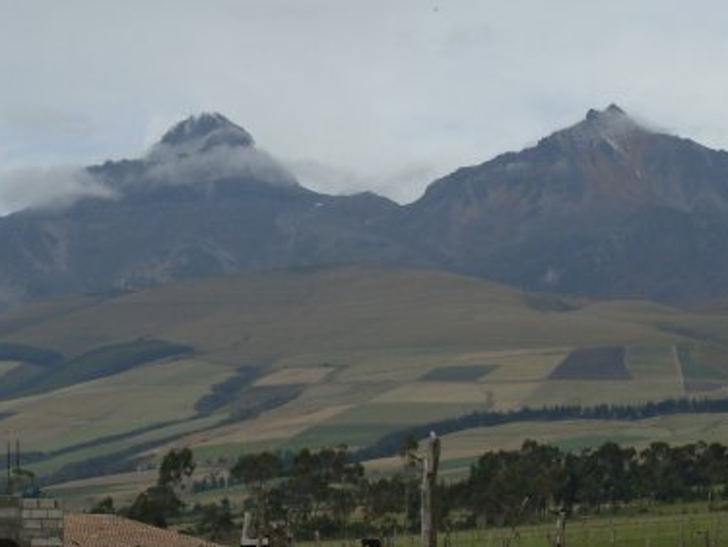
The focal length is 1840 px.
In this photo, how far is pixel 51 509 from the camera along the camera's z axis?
168 ft

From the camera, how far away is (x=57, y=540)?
50.9m

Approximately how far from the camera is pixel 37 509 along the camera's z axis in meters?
50.8

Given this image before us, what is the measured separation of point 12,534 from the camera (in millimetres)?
50136

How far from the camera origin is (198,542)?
2707 inches
